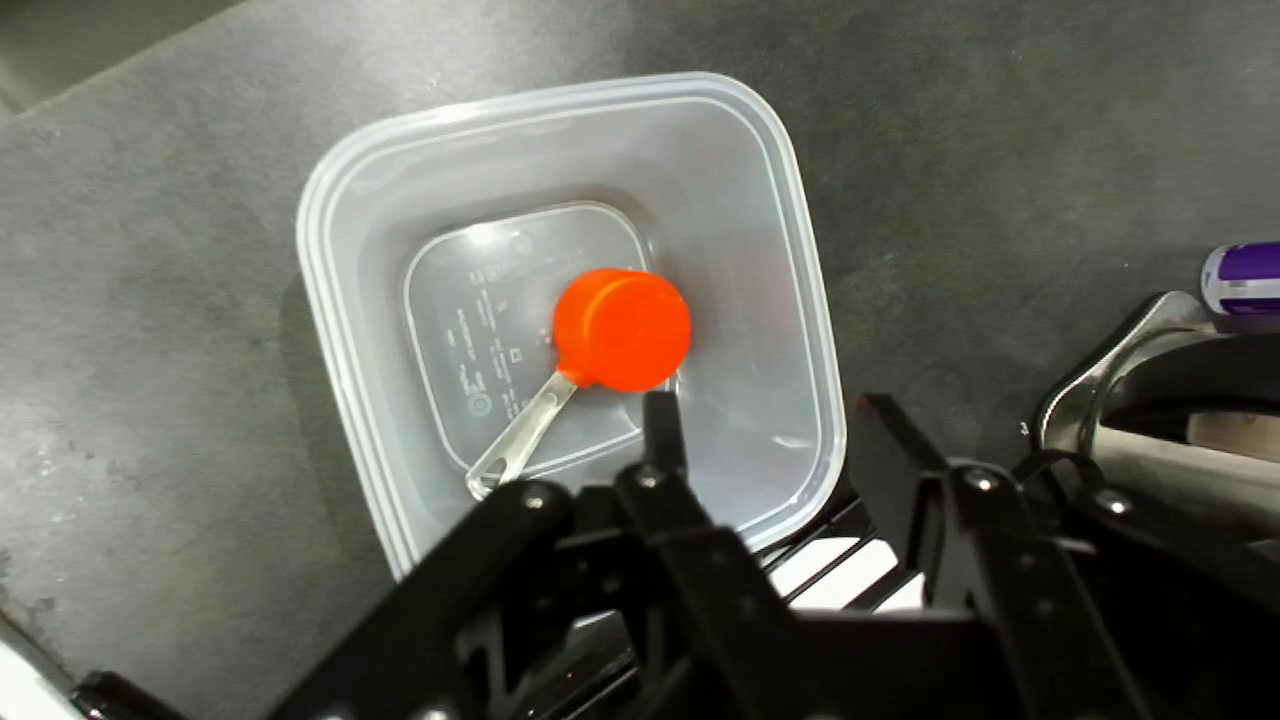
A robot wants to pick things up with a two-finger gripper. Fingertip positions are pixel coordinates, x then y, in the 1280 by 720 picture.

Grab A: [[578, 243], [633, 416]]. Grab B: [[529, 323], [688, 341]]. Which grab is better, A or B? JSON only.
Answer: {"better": "A", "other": "blocked"}

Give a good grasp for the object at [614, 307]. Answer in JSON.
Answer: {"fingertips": [[602, 409], [621, 248]]}

